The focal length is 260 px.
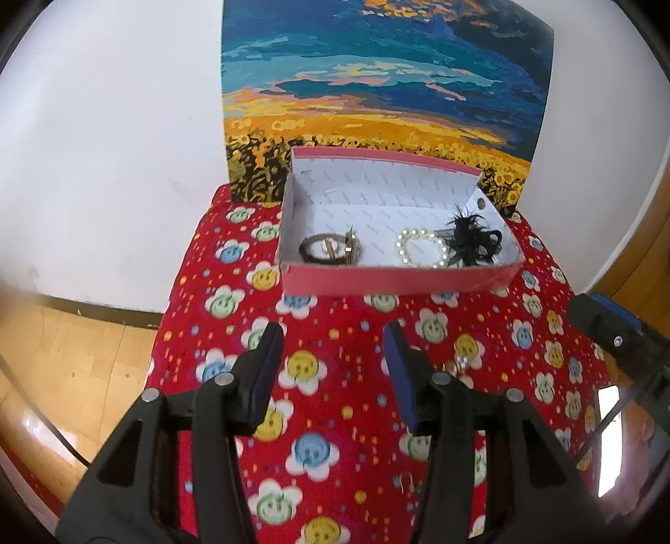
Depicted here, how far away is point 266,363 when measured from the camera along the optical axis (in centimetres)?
8.9

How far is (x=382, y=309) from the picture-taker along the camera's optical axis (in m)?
0.249

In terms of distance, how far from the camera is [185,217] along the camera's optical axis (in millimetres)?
435

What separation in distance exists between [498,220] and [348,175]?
221mm

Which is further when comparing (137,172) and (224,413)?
(137,172)

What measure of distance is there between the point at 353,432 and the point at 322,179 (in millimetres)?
299

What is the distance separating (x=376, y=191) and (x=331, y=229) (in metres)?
0.095

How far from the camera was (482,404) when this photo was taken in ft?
0.211

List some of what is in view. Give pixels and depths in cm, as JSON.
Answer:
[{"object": "red smiley-flower cloth", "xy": [335, 355], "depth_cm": 21.5}, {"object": "pink box", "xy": [398, 280], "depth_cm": 23.7}]

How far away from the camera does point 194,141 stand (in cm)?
33.5

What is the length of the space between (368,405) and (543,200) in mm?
573

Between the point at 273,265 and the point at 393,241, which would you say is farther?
the point at 393,241

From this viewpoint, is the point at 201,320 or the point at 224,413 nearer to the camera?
the point at 224,413

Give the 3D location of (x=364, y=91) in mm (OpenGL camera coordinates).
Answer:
(41, 219, -266)

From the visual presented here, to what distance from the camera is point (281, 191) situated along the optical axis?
0.354 metres

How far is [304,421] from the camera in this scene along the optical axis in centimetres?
17.5

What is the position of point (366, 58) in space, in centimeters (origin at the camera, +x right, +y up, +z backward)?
(4.3, 25.5, -23.6)

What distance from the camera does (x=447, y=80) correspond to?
249mm
